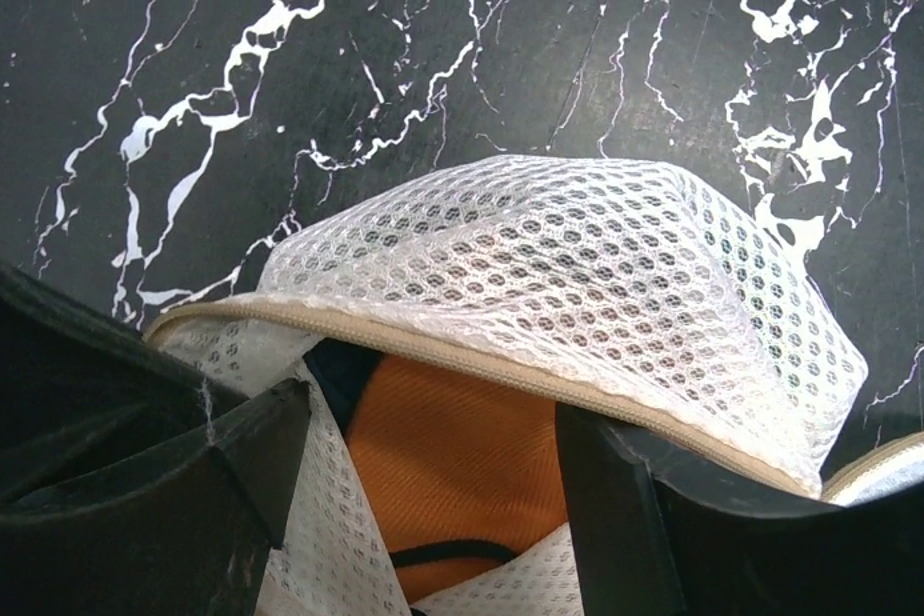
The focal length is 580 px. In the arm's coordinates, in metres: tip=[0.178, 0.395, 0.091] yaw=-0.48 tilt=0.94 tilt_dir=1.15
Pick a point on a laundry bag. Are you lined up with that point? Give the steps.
Laundry bag: pixel (576, 280)
Spot straight below the gripper: (432, 392)
Offset right in the image ≈ 0.034 m
Offset up in the image ≈ 0.025 m
Image right, in the arm's axes = (cos(yaw), sin(yaw)) = (cos(-0.48), sin(-0.48)) = (0.887, -0.462)
Image up, in the arm's axes = (-sin(yaw), cos(yaw)) = (0.462, 0.887)
Move = offset right × image right + offset up × image up = 0.034 × (0.887, -0.462) + 0.025 × (0.462, 0.887) = (0.042, 0.006) m
Goal = tip + move = (0.178, 0.395) + (0.042, 0.006) = (0.220, 0.401) m
Distance to move = √(0.042² + 0.006²) = 0.042 m
Lined up (within 0.02 m)? 0.042 ≥ 0.02, so no
